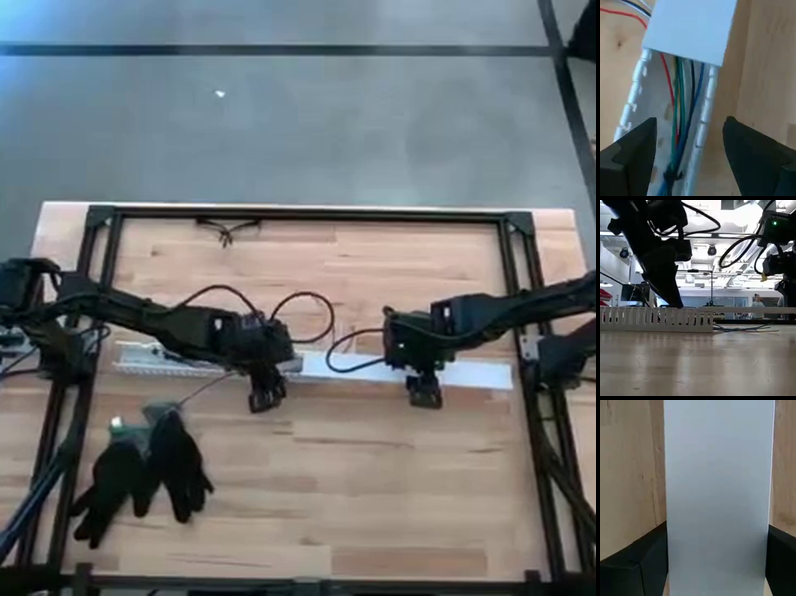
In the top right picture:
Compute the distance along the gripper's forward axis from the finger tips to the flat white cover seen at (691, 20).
0.029 metres
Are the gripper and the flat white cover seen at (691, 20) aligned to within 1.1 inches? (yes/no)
no
